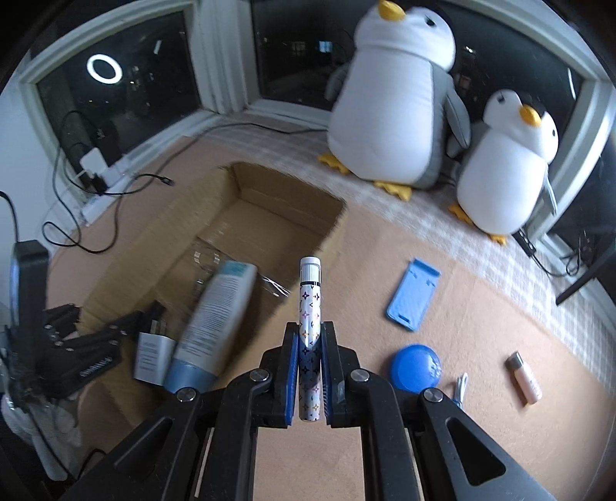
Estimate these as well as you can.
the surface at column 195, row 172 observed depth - 349 mm
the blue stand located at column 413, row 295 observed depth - 225 mm
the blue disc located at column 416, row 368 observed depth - 177 mm
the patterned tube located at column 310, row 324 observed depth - 108 mm
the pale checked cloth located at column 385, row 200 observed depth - 303 mm
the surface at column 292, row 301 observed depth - 171 mm
